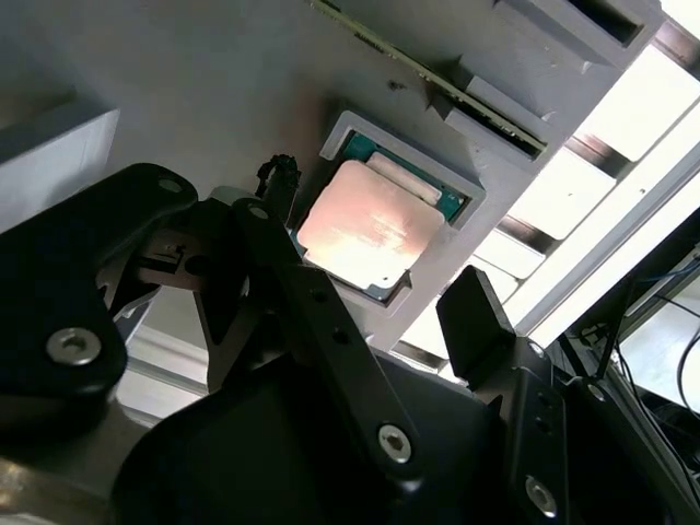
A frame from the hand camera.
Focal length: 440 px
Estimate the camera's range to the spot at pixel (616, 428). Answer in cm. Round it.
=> 10
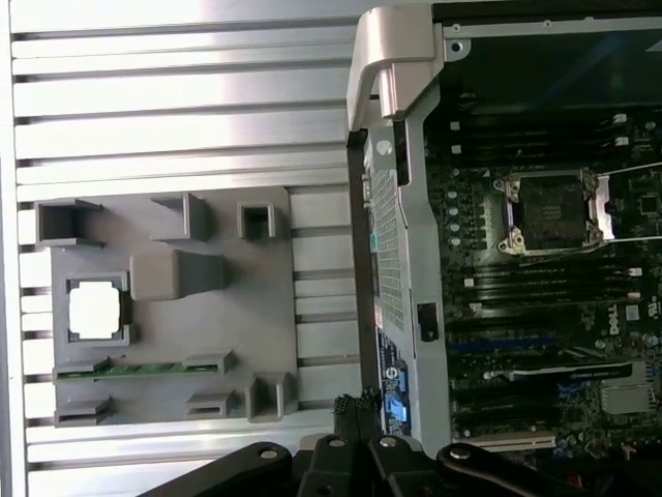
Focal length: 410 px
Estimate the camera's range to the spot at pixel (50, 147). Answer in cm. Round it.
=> 38
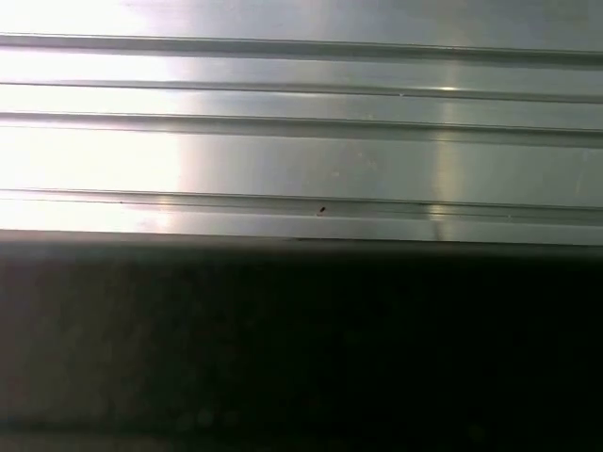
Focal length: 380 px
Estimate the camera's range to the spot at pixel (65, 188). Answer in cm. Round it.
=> 20
